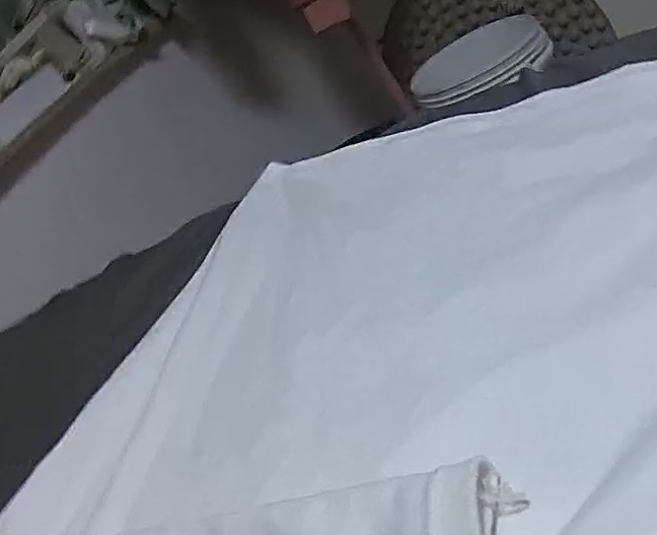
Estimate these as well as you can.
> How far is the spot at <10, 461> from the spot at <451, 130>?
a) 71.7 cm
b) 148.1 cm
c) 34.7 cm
c
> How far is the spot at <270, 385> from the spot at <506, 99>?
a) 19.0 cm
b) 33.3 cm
a
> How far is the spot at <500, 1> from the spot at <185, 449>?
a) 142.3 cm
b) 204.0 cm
a
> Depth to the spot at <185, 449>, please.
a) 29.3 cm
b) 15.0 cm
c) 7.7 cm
a
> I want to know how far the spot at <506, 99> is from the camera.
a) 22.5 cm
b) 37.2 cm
b
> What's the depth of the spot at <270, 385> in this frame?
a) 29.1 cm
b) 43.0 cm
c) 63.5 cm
a
